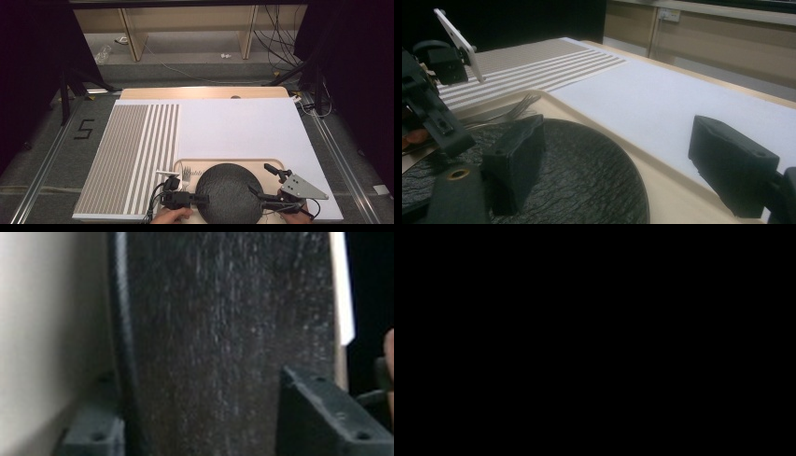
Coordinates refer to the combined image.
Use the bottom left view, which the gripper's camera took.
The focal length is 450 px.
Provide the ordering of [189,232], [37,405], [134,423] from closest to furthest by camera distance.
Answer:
1. [134,423]
2. [37,405]
3. [189,232]

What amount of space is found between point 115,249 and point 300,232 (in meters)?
0.17

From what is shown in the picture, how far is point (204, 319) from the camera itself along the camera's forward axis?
0.451ft

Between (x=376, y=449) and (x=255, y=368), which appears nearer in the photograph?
(x=376, y=449)

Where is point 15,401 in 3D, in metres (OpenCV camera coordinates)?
(-0.036, 0.011, 0.085)

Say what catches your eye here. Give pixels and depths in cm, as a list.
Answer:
- plate (220,331): 14.9 cm

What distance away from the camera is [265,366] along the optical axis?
19.0 cm

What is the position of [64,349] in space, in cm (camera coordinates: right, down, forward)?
(-3.0, 0.1, 9.8)

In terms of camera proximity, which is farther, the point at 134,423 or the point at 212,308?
the point at 212,308

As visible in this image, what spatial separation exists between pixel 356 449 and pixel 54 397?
0.200ft

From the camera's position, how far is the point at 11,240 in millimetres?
86

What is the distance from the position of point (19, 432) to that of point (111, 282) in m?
0.04

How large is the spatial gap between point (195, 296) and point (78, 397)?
0.05 meters

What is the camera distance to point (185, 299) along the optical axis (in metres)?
0.12

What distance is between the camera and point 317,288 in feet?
0.81

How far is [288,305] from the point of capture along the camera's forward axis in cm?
21.8

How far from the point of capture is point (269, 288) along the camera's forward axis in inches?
7.82

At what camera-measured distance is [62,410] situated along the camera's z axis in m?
0.10
